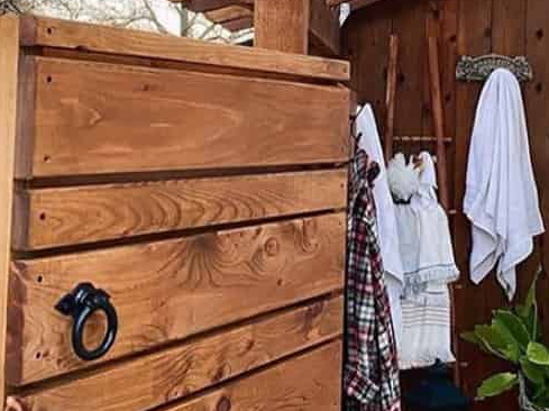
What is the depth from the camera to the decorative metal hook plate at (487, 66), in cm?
418.8
